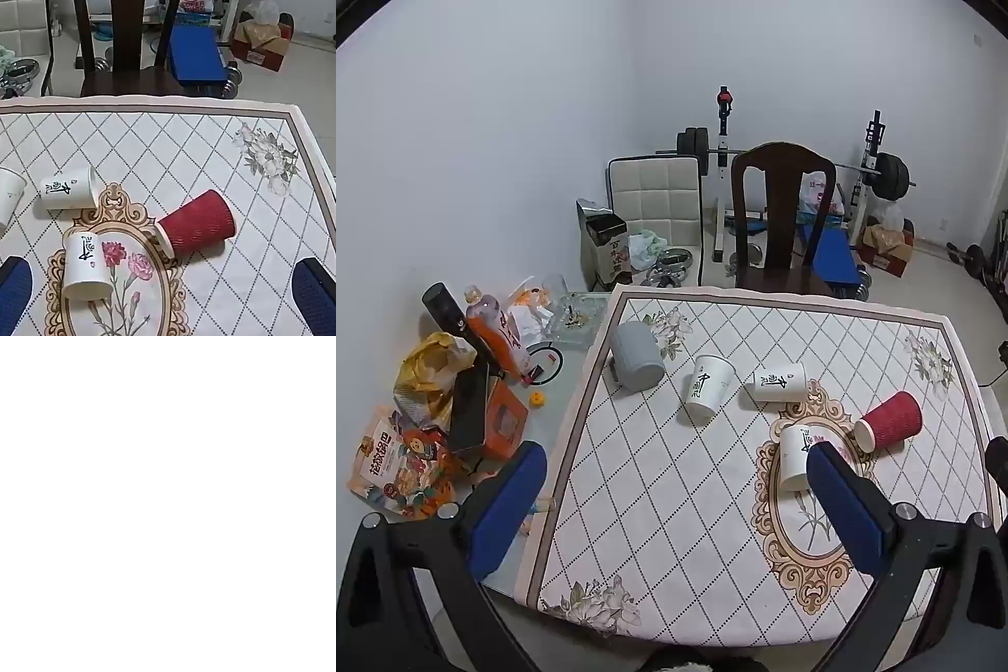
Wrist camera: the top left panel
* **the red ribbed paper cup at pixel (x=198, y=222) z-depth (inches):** 19.0
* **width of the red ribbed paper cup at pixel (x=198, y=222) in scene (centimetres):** 7.7
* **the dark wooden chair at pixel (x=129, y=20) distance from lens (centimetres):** 117.2
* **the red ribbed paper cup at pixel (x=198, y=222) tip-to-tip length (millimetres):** 121
